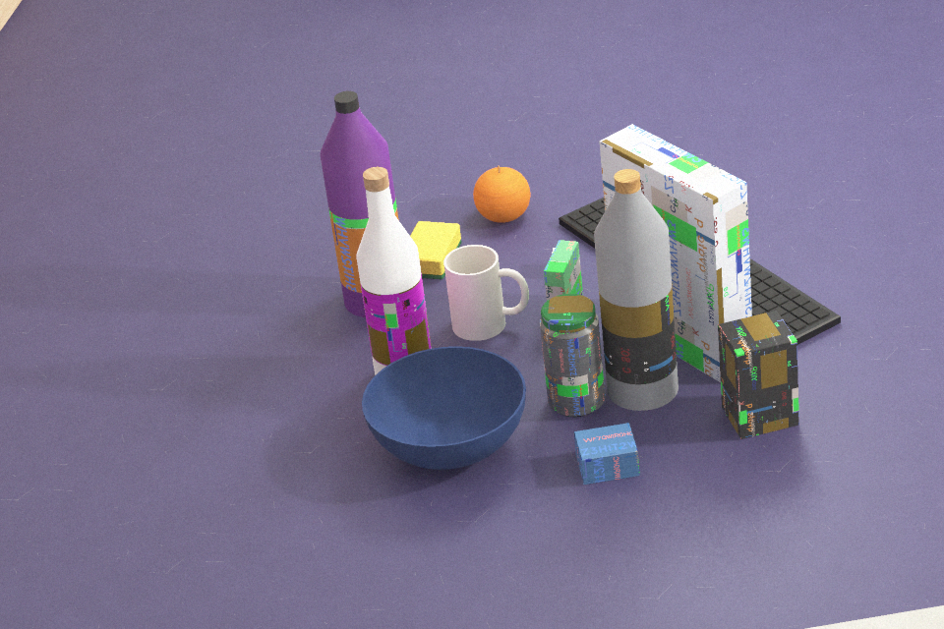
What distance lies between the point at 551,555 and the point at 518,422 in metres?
0.196

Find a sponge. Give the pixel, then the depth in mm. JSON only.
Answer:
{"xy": [435, 246], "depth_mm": 3077}

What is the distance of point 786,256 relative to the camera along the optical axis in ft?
9.930

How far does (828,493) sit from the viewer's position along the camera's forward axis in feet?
8.597

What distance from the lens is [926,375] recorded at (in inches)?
109.55

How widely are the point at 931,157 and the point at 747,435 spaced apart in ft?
2.216

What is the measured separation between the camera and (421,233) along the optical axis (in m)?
3.106

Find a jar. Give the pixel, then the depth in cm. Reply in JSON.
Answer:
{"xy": [572, 355], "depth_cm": 272.6}

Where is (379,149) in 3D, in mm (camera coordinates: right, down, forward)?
(-118, -209, 2887)

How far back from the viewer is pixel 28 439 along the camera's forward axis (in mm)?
2865

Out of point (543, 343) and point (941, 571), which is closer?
point (941, 571)

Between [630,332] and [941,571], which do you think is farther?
[630,332]

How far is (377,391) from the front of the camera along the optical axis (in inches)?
109.26

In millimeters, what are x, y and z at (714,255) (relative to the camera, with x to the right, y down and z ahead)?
(288, -71, 2704)

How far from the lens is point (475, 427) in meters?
2.785

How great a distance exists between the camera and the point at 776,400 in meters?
2.698

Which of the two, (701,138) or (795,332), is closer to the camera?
(795,332)

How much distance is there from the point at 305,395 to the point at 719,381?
0.522m

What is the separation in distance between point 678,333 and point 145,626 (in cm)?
76.2
